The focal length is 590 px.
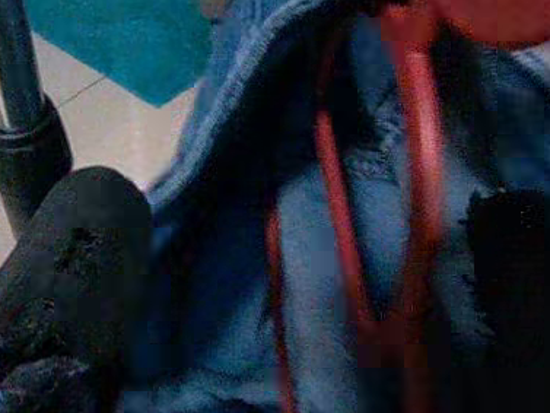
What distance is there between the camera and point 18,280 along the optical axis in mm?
70

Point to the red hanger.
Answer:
[416,99]

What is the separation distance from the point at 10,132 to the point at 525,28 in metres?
0.179

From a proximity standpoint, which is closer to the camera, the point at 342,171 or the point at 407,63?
the point at 407,63

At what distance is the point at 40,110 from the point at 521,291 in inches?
6.68

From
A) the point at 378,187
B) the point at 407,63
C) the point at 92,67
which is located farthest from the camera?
the point at 92,67

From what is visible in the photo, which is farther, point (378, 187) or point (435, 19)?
point (378, 187)

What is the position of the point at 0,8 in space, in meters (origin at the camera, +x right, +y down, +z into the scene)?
(-0.078, -0.057, 0.163)

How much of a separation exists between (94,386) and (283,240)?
8.4 cm

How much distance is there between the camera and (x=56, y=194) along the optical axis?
8.9cm

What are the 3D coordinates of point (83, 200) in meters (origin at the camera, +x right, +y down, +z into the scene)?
(-0.028, -0.001, 0.086)

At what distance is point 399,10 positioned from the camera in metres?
0.090

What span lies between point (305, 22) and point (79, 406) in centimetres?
7.2

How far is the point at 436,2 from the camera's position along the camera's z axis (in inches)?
3.20

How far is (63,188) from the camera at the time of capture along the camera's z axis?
9.1cm

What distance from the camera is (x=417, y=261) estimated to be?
101 mm

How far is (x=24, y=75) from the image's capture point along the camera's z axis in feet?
0.607

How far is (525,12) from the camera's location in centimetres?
6.6
